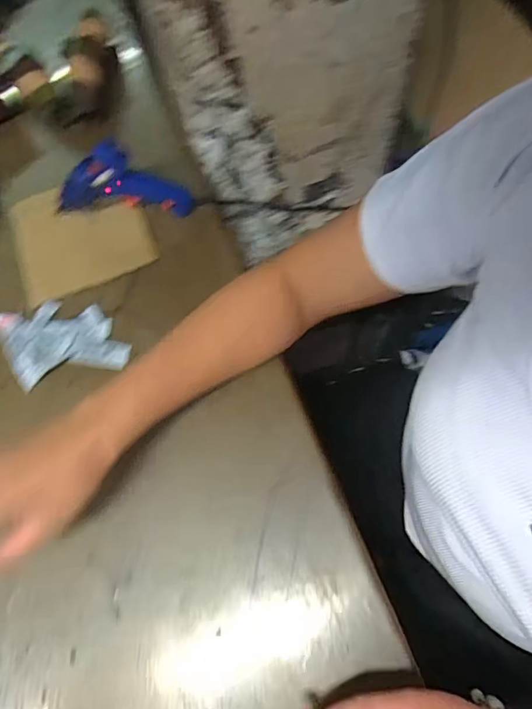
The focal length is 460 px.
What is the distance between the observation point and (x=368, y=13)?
0.357 m

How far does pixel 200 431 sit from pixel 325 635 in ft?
0.612

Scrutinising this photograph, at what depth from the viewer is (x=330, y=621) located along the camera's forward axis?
0.355 meters

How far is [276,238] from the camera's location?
59.4 cm

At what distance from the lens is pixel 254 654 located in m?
0.349

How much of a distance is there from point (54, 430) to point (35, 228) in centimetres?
28.3

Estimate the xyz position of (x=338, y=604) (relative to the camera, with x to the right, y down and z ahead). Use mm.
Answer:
(57, 195, 359)

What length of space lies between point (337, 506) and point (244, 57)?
0.369 meters

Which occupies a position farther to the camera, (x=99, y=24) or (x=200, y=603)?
(x=99, y=24)

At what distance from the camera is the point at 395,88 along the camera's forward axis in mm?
435

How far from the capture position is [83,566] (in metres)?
0.363

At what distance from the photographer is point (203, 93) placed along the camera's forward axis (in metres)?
0.388

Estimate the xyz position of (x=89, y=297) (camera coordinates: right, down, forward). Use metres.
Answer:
(-0.179, -0.058, 0.466)

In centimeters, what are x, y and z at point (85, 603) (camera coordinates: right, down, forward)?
(-14.2, 19.6, 36.2)

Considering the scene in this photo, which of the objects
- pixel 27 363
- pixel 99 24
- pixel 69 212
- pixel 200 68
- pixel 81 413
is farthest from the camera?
pixel 99 24

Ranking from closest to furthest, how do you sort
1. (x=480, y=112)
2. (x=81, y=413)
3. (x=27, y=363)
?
(x=480, y=112)
(x=81, y=413)
(x=27, y=363)

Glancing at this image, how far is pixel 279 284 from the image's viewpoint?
0.376 m

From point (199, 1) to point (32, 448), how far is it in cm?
32.5

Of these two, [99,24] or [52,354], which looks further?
[99,24]

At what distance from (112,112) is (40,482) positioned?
44.5cm

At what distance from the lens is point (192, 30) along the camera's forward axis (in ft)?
1.092

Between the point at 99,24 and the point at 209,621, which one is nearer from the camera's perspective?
the point at 209,621

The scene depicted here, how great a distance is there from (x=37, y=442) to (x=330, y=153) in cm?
38.6
